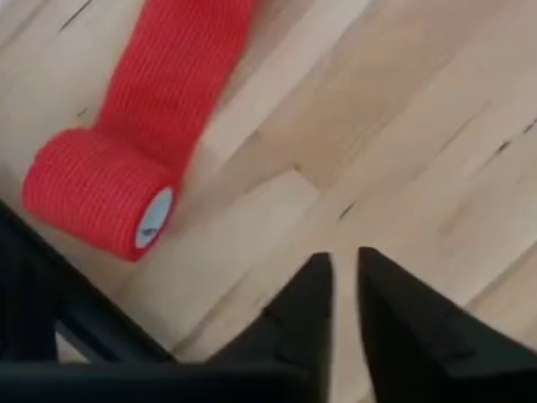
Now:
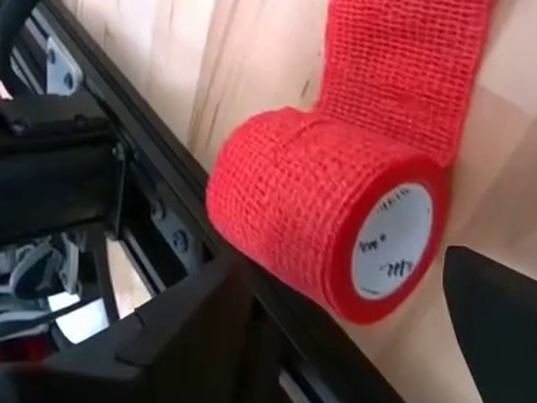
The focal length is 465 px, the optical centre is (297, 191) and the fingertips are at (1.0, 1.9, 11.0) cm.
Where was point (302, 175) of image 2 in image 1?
[113, 177]
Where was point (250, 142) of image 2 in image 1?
[69, 150]
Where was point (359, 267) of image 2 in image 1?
[139, 231]
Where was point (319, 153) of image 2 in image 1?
[123, 166]
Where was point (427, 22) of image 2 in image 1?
[175, 100]
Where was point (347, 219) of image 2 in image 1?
[142, 205]
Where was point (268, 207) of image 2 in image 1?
[89, 193]
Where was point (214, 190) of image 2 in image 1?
[36, 178]
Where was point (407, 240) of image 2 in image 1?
[157, 217]
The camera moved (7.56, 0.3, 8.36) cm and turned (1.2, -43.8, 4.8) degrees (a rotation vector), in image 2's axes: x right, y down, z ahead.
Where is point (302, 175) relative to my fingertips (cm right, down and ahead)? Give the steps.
Same point in image 1: (113, 177)
Lens distortion: small
Corrected for the turn = (113, 177) rotated by (-1.2, 43.8, -4.8) degrees = (486, 187)
Parallax in x = 486 - 302 = 184 px
Pixels from centre = 486 - 297 = 189 px
Depth = (focal length · move right - pixels from centre · move ahead) / parallax = (465 · 7.56 - 189 · 8.36) / 184 = (3515.4 - 1580.04) / 184 = 1935.36 / 184 = 10.5 cm
Right of the camera = (x - centre x) · depth / focal length = (302 - 297) · 10.5 / 465 = 0.1 cm
Down from the camera = (y - centre y) · depth / focal length = (175 - 191) · 10.5 / 465 = -0.4 cm
From the fingertips = (right, down, depth) - fingertips = (0.1, -0.4, 10.5) - (1.0, 1.9, 11.0) = (-0.9, -2.3, -0.5) cm
Between the fingers? no
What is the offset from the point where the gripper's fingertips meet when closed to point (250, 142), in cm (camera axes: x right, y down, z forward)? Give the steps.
Same point in image 1: (69, 150)
Lens distortion: small
Corrected for the turn = (69, 150) rotated by (-1.2, 43.8, -4.8) degrees = (443, 165)
Parallax in x = 443 - 250 = 193 px
Pixels from centre = 443 - 297 = 146 px
Depth = (focal length · move right - pixels from centre · move ahead) / parallax = (465 · 7.56 - 146 · 8.36) / 193 = (3515.4 - 1220.56) / 193 = 2294.84 / 193 = 11.9 cm
Right of the camera = (x - centre x) · depth / focal length = (250 - 297) · 11.9 / 465 = -1.2 cm
Down from the camera = (y - centre y) · depth / focal length = (142 - 191) · 11.9 / 465 = -1.3 cm
From the fingertips = (right, down, depth) - fingertips = (-1.2, -1.3, 11.9) - (1.0, 1.9, 11.0) = (-2.2, -3.2, 0.9) cm
Between the fingers? no
